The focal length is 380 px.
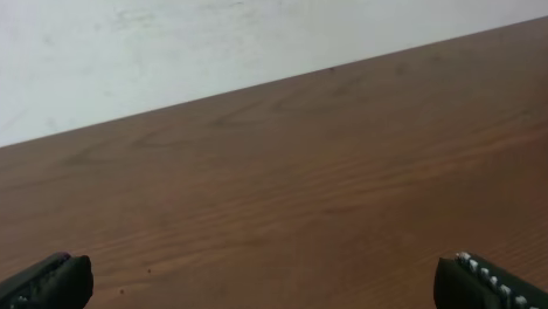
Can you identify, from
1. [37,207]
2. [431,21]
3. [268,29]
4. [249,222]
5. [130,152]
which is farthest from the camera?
[431,21]

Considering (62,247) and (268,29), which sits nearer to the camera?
(62,247)

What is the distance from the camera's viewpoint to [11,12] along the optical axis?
0.463 metres

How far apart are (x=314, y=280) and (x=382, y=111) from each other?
304mm

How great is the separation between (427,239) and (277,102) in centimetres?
32.2

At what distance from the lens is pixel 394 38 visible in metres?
0.717

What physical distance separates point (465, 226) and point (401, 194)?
65 millimetres

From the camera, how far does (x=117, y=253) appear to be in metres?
0.342

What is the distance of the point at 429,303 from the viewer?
27.9 centimetres

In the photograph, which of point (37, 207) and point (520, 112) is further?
point (520, 112)

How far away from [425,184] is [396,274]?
125 mm

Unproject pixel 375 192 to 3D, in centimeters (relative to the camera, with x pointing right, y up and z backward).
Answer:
(10.2, -3.8, -38.7)

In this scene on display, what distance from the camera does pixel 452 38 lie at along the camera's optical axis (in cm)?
77.8

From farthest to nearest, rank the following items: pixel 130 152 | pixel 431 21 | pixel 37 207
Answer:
pixel 431 21
pixel 130 152
pixel 37 207

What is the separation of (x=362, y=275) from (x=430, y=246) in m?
0.067

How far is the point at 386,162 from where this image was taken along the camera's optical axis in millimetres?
431

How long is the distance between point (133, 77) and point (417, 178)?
1.373 ft

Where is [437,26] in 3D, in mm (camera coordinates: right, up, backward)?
(324, 254, -748)

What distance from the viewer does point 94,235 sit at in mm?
363

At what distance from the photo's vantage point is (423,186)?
0.391 m

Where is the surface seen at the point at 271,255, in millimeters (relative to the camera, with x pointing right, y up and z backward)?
(-2, -86, -328)

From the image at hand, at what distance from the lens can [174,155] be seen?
1.566ft

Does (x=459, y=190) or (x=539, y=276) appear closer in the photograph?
(x=539, y=276)
